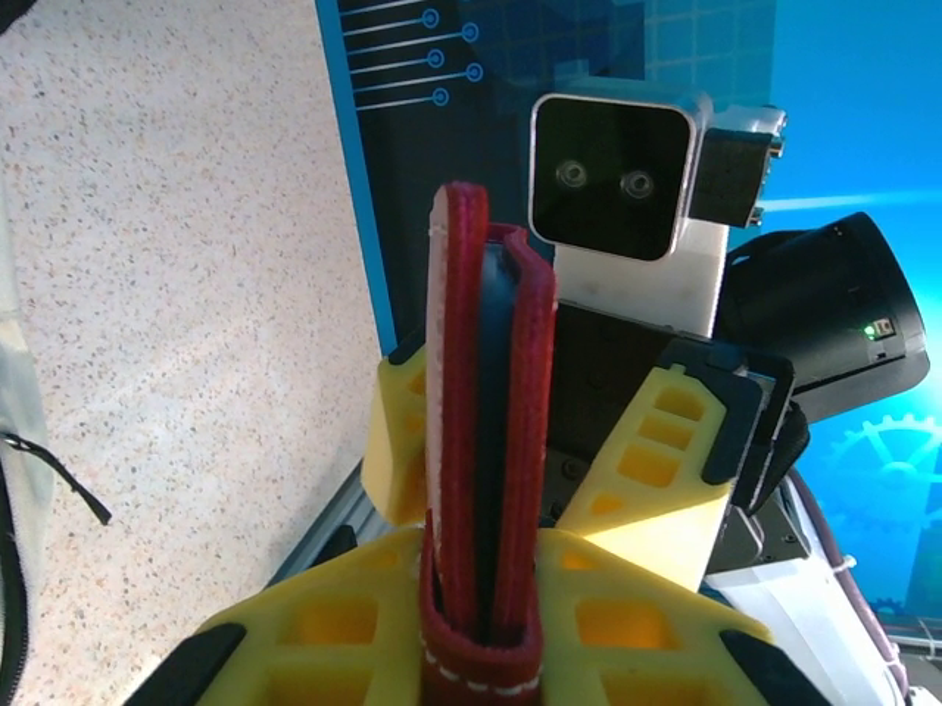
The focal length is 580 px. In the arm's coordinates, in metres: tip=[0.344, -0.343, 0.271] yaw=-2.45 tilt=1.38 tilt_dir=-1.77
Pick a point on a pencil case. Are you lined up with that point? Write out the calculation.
Pencil case: pixel (477, 425)
Going straight down, the gripper lands: left of the picture
Error right in the picture ≈ -0.035 m (measured in the arm's xy plane; from this camera angle, the point appears right of the landing spot)
Error up in the picture ≈ 0.020 m
Picture right, in the arm's axes = (cos(yaw), sin(yaw)) = (cos(-2.45), sin(-2.45)) = (-0.770, -0.638)
Picture up, in the arm's axes = (-sin(yaw), cos(yaw)) = (0.638, -0.770)
Move = error right × picture right + error up × picture up = -0.035 × (-0.770, -0.638) + 0.020 × (0.638, -0.770) = (0.040, 0.007) m
Target = tip + move = (0.344, -0.343) + (0.040, 0.007) = (0.384, -0.336) m
Length of the move = √(0.040² + 0.007²) = 0.041 m
Lined up (within 0.02 m)? 0.041 ≥ 0.02, so no
